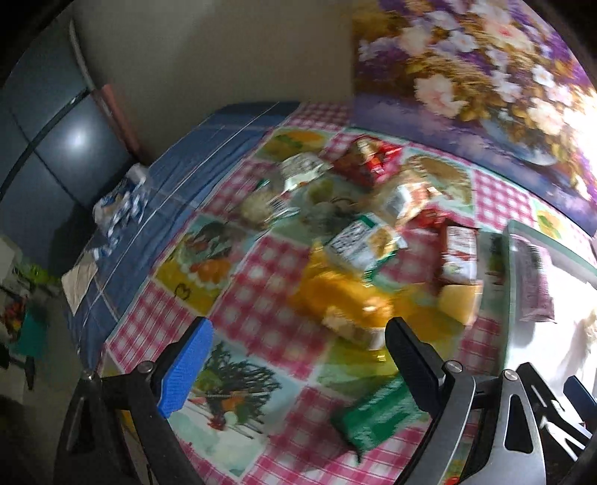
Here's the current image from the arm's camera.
What is the distance between the spot at pixel (268, 205) and the spot at pixel (439, 201), measured point to point in cm? Answer in JSON.
Answer: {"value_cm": 22.1}
Depth estimate for the spot at pixel (147, 166), please. Give it in cm. Answer in JSON.
Answer: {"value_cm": 116.0}
Let me know the depth of the spot at pixel (273, 194). Give it in cm. Answer in JSON.
Answer: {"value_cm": 28.0}
What is the depth value of the spot at pixel (206, 178) in cm? Answer in JSON.
Answer: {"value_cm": 36.6}
How distant is the spot at pixel (206, 178) from the spot at pixel (273, 194) in cm? Answer in JSON.
Answer: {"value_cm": 16.6}
